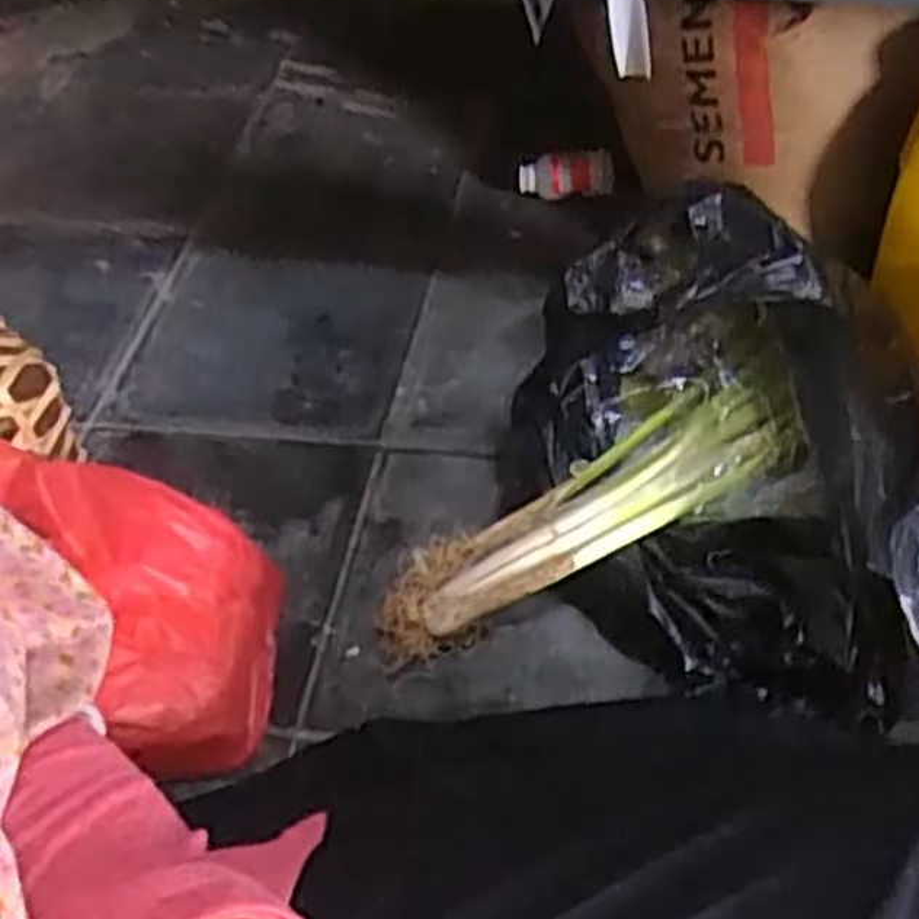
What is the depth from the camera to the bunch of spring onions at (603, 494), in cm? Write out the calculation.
Edges: (397, 664), (786, 367)
Real span parallel to the image plane ~ 26.5 cm
Apparent span = sqrt((786 - 397)**2 + (664 - 367)**2) = 489 px
Focal length ~ 1060 px
Depth = focal length * real span / apparent span = 1060 * 26.5 / 489 = 57.4 cm
